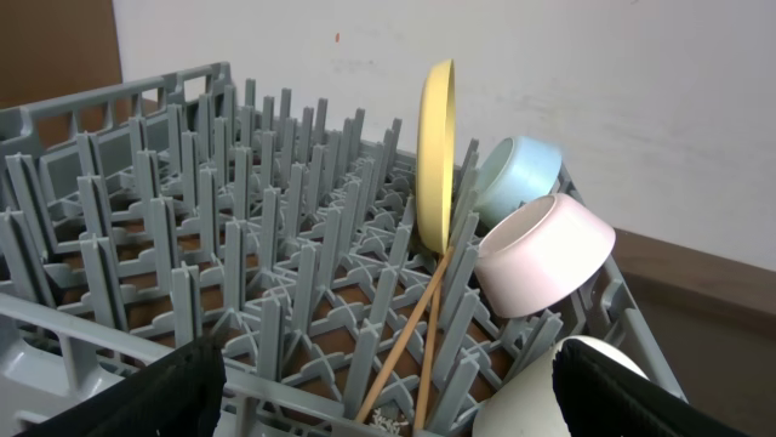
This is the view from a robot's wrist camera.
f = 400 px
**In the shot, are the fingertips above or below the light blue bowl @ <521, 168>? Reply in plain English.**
The fingertips appear below the light blue bowl @ <521, 168> in the shot.

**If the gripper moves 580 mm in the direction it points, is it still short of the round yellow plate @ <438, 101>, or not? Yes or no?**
no

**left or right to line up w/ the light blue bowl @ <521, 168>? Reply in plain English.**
The side of the gripper that the light blue bowl @ <521, 168> is on is the right.

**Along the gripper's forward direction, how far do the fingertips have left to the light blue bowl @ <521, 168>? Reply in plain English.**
Depth-wise, along the approach, the light blue bowl @ <521, 168> lies in front of the fingers by 12.0 in.

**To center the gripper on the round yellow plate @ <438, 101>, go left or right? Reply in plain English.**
With the gripper as reference, the round yellow plate @ <438, 101> sits to the right.

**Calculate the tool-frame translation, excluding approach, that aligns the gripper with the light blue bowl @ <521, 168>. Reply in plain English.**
Aligning the claw with the light blue bowl @ <521, 168> in the gripper's frame takes 5.2 in to the right and 2.2 in down.

